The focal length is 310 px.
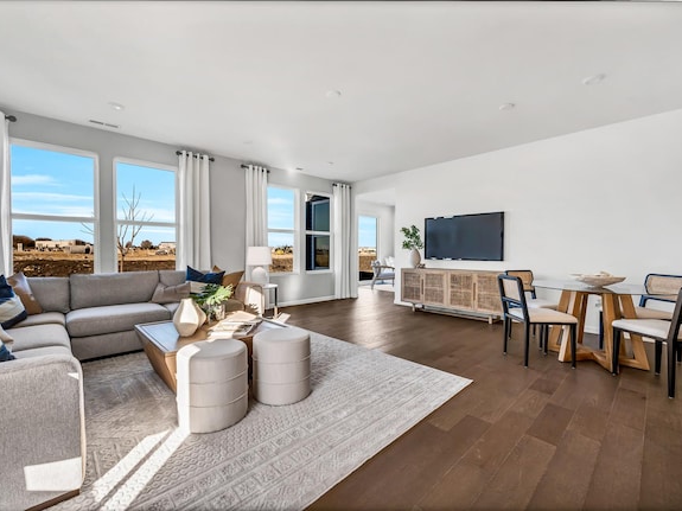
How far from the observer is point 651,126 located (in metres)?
3.67

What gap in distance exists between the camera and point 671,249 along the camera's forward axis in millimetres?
3583

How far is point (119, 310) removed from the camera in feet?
10.4

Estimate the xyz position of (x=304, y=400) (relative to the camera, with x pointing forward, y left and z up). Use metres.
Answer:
(2.20, 0.27, -1.03)

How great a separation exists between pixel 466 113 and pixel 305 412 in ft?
11.2

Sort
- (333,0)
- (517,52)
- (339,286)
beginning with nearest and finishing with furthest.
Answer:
(333,0)
(517,52)
(339,286)

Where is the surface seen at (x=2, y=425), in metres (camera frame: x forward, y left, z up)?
(1.15, 1.32, -0.66)

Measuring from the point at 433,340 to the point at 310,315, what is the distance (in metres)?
2.10

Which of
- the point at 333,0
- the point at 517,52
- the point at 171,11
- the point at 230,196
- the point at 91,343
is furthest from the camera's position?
the point at 230,196

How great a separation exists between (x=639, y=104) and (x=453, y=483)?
4181 mm

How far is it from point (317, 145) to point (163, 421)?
3.81 metres

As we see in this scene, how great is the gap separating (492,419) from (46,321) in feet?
12.3

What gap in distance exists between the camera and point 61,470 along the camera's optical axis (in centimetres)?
127

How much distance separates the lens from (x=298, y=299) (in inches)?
247

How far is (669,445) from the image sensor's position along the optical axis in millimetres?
1798

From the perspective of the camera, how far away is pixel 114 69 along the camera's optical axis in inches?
100

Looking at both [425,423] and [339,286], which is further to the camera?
[339,286]

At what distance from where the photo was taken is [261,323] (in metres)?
2.74

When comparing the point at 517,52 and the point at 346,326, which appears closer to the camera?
the point at 517,52

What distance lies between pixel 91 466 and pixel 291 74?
2.98 meters

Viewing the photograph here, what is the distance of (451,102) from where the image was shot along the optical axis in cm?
324

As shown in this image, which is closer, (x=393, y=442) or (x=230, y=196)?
(x=393, y=442)

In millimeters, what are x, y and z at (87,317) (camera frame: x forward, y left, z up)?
(2869, 2447, -594)
